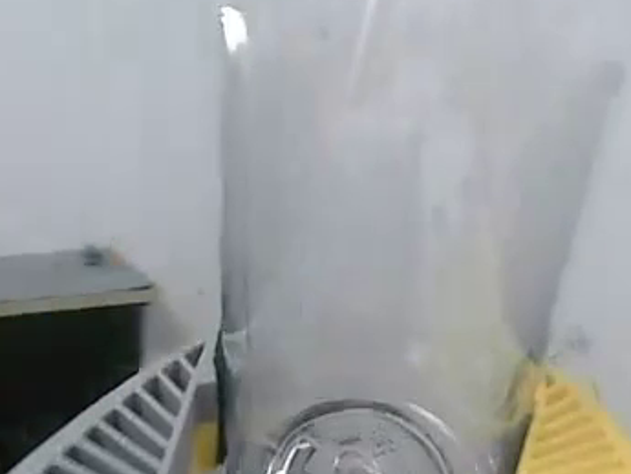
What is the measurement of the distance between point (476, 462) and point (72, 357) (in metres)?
1.80

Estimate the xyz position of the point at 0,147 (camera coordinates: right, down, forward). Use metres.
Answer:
(-0.716, -0.205, 1.899)

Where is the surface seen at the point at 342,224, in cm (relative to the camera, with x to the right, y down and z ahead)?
(0.3, -0.1, 8.8)

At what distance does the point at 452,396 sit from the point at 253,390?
0.081 feet

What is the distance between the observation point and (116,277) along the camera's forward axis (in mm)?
1873

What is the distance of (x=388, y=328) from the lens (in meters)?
0.09

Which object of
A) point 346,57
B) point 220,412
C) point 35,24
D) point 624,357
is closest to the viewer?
point 346,57

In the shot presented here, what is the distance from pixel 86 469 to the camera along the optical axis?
94mm

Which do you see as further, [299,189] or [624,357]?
[624,357]

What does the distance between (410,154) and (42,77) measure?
6.386 ft

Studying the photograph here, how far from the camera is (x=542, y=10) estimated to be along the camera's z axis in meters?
0.08

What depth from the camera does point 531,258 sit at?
0.09 metres

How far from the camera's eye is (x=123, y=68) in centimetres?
192.4

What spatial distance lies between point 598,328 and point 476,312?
1001 millimetres

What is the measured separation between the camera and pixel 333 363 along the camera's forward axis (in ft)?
0.32

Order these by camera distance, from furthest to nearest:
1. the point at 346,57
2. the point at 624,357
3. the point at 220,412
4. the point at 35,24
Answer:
the point at 35,24 → the point at 624,357 → the point at 220,412 → the point at 346,57

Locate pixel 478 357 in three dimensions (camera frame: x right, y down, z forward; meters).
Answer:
(0.018, 0.014, 0.095)

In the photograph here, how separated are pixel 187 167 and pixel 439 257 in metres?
1.92

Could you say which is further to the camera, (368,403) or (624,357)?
(624,357)

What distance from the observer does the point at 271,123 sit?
0.286ft

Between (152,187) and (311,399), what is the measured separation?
193.1 centimetres

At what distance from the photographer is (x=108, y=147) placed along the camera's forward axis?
196.5cm

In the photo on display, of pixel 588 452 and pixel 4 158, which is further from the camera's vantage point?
pixel 4 158
